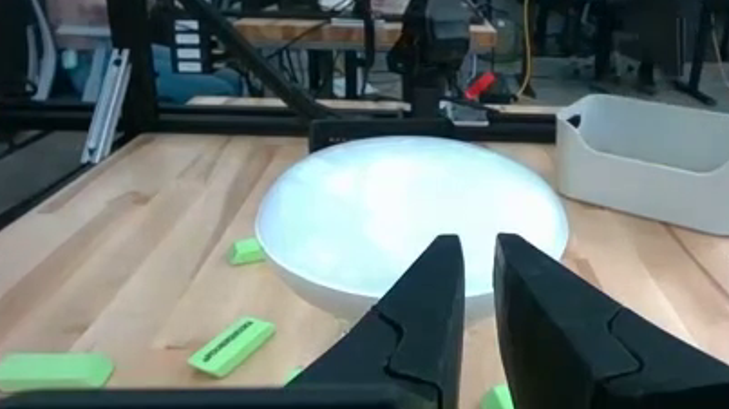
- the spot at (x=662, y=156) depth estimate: 0.615 m.
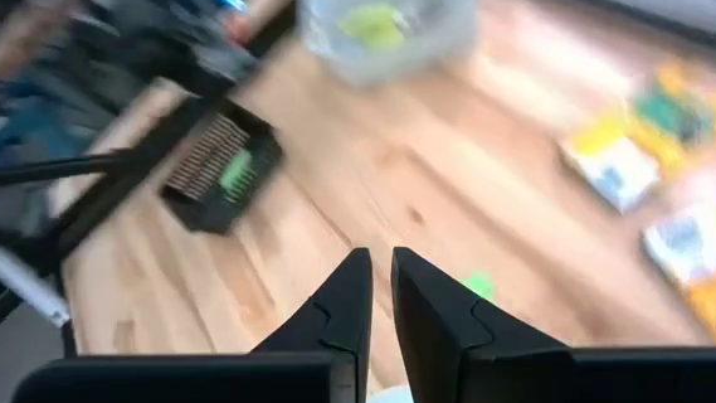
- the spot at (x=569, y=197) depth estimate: 0.359 m.
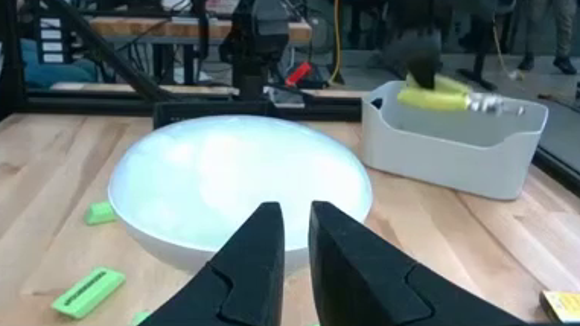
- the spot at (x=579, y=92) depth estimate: 4.177 m.
